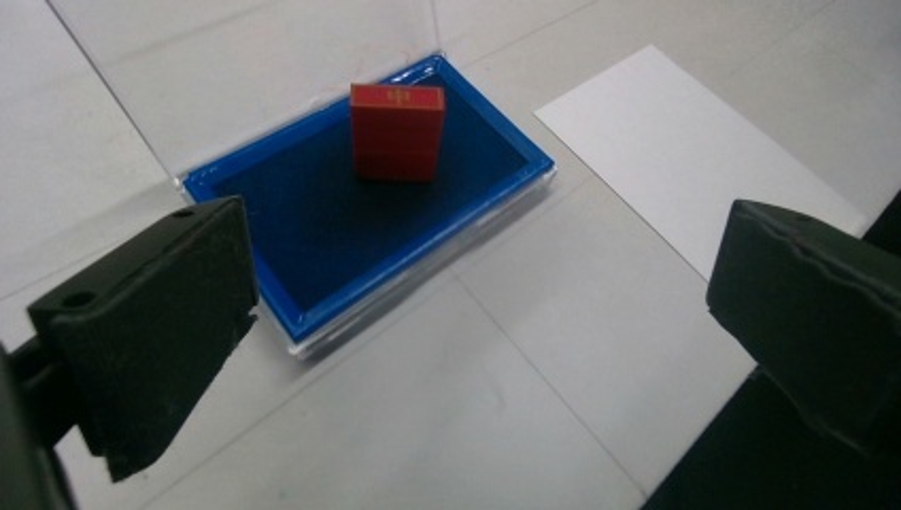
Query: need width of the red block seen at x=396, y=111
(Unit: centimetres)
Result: Measured across, the red block seen at x=396, y=111 comes to 3.4 centimetres.
